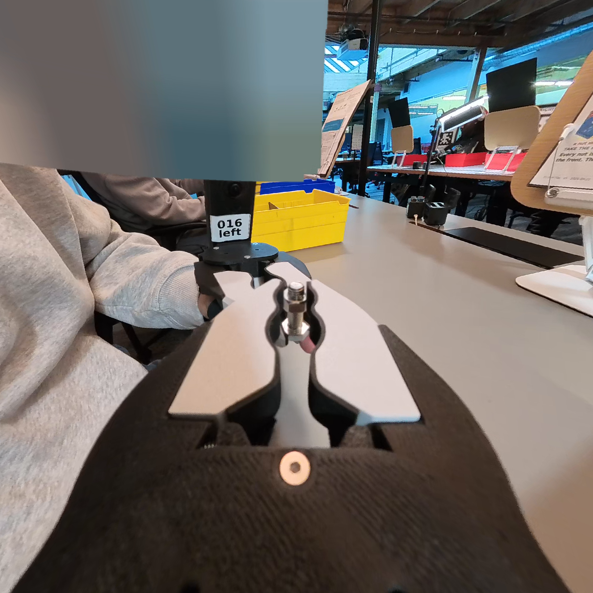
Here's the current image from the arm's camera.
**Camera distance of pixel (451, 136)? No need to be exact.**
3.26m

**Checking: how far is pixel (574, 145) from pixel (37, 532)? No need to be exact.**
0.63m

**Range to pixel (574, 145)? No need to be exact.**
0.31m

